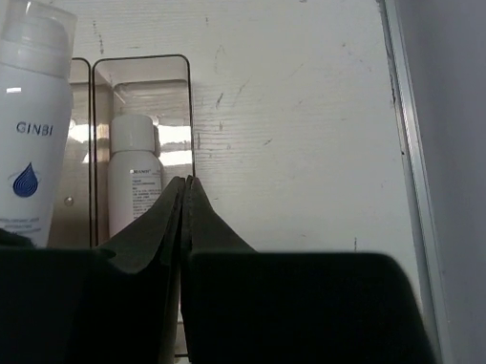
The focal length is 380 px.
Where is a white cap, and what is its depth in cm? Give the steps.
Position in the image: (36, 30)
Edge pixels: (31, 69), (46, 5)
Size in pixels = √((46 − 31)² + (69 − 5)²) = 66 px
Real size ≈ 3.1 cm
Distance = focal length × real size ÷ size in pixels = 380 × 3.1 ÷ 66 = 17.8 cm
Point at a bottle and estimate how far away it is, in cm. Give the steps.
Position in the image: (24, 105)
Edge pixels: (3, 228), (42, 4)
Size in pixels = √((42 − 3)² + (228 − 4)²) = 227 px
Real size ≈ 10.6 cm
Distance = focal length × real size ÷ size in pixels = 380 × 10.6 ÷ 227 = 17.7 cm
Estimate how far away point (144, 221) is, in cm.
9.9
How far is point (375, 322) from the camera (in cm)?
3.0
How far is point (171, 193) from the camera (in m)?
0.12
